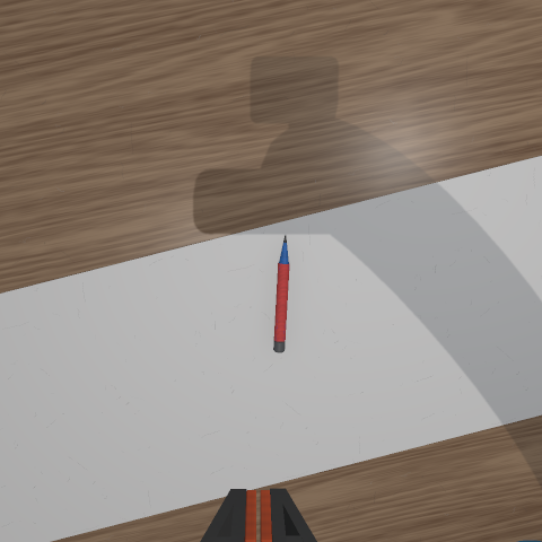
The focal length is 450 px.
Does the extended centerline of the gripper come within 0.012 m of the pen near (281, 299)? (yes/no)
no

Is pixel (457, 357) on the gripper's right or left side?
right

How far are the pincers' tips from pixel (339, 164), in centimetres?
about 29.5 cm

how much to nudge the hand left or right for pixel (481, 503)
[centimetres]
right by 19.6 cm

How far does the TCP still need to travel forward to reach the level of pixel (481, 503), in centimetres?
about 26.8 cm

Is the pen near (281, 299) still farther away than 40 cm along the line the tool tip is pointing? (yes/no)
no

